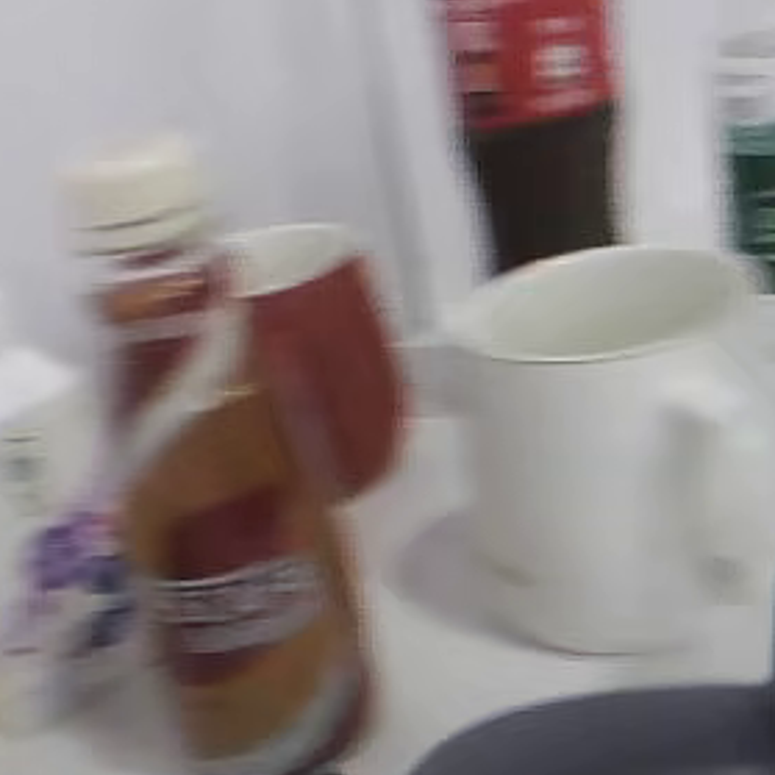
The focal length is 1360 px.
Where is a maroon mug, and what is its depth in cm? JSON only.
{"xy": [318, 323], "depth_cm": 46.0}
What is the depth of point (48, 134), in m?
0.494
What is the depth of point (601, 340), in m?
0.406
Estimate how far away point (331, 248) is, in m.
0.498
